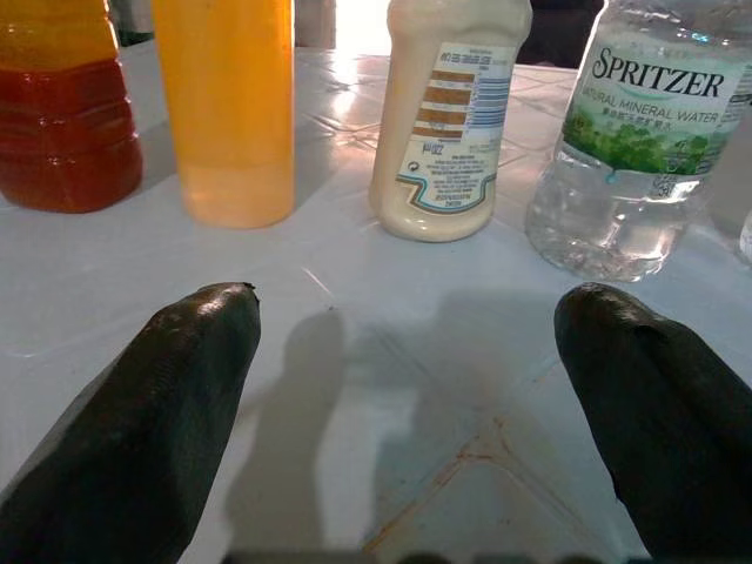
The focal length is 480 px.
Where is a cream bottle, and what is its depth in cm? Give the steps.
Location: (452, 118)
Endpoints: (382, 111), (502, 123)
Size in the image = √((502 − 382)² + (123 − 111)²) = 121 px
Actual size ≈ 5.0 cm
Distance = focal length × actual size / size in the image = 480 × 5.0 / 121 = 19.8 cm
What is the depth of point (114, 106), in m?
0.213
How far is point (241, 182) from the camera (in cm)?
20.4
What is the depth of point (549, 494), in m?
0.124
